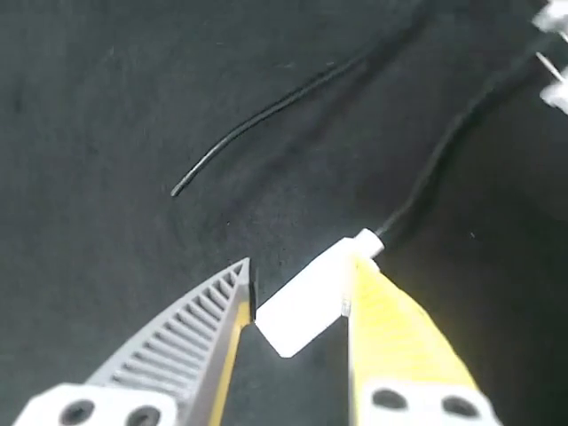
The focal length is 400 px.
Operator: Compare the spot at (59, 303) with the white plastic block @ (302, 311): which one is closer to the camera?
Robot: The white plastic block @ (302, 311)
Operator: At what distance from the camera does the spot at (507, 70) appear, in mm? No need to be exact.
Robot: Roughly 167 millimeters
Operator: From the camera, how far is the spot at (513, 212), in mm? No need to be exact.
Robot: Roughly 166 millimeters
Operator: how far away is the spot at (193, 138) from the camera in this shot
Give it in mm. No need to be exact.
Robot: Roughly 182 millimeters
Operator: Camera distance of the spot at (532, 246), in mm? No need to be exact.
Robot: Roughly 165 millimeters
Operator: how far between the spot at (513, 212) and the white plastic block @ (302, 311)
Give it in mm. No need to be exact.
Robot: Roughly 97 millimeters
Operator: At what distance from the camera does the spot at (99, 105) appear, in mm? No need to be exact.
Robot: Roughly 187 millimeters
